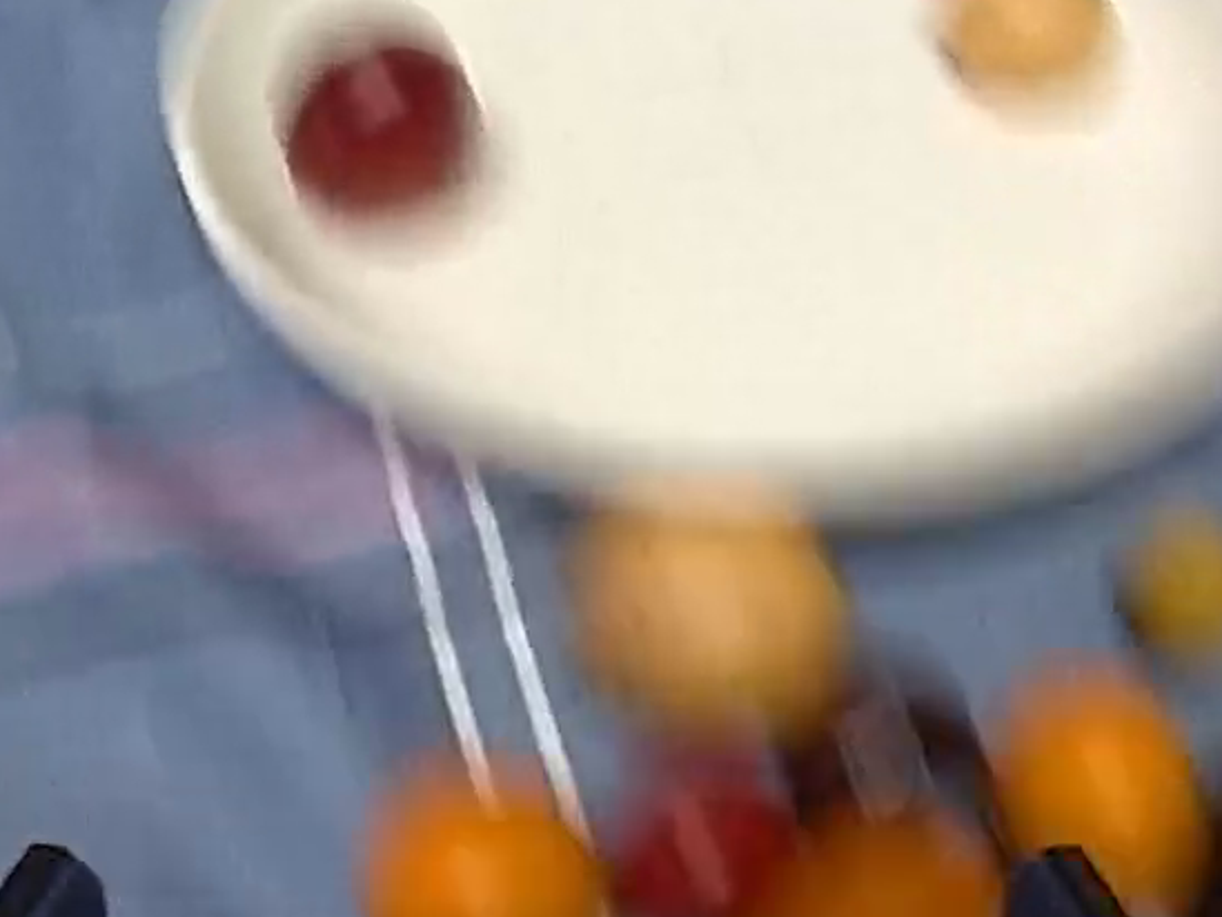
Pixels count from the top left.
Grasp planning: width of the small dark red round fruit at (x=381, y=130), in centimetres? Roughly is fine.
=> About 4 cm across.
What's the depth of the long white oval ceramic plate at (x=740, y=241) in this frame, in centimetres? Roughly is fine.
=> Approximately 28 cm.
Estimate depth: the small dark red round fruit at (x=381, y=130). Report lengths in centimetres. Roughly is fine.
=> Approximately 26 cm.
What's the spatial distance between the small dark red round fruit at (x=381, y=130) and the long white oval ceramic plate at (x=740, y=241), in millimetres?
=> The distance is about 77 mm.
